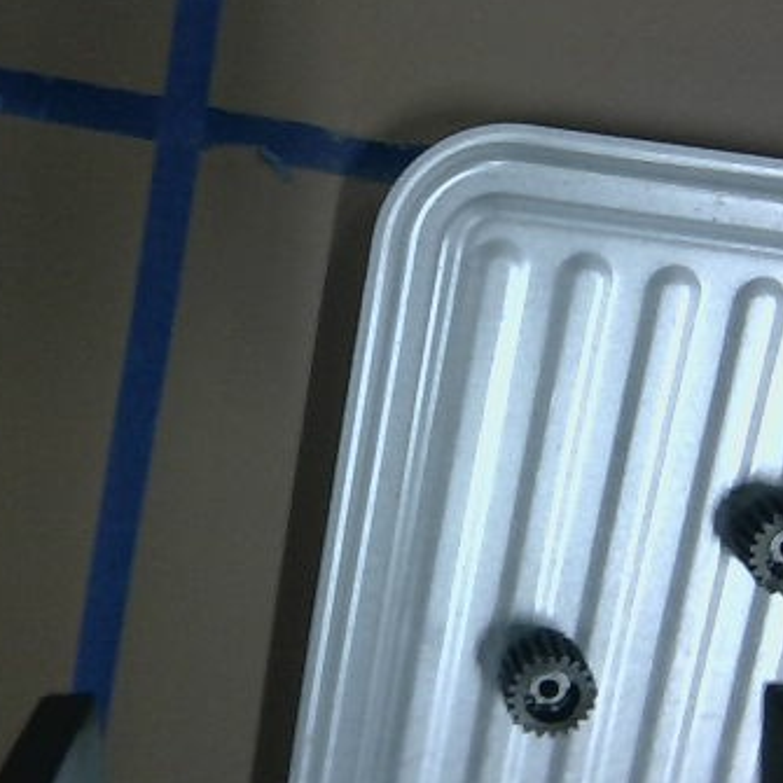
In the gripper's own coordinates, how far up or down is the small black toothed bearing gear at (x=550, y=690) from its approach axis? 0.034 m down
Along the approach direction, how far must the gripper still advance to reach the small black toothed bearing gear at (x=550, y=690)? 0.086 m
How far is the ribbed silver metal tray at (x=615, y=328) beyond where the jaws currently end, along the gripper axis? 0.086 m
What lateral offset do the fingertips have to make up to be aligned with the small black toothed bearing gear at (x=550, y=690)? 0.035 m to the right
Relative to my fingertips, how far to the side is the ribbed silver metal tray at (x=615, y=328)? 0.048 m to the right
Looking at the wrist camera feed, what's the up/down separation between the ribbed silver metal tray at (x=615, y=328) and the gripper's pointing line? 0.050 m up
